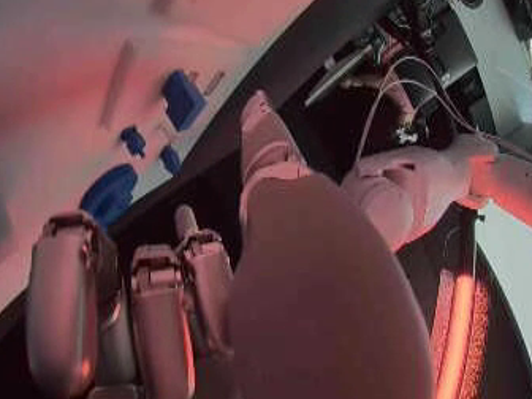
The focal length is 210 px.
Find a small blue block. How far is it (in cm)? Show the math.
Location: (184, 98)
Edge pixels: (166, 113), (195, 86)
Size in pixels = sqrt((195 - 166)^2 + (113 - 86)^2) = 40 px
True size: about 2.3 cm
Depth = focal length * true size / size in pixels = 210 * 2.3 / 40 = 12.1 cm
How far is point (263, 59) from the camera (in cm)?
21.7
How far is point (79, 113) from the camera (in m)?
0.08
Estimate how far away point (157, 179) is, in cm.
29.4
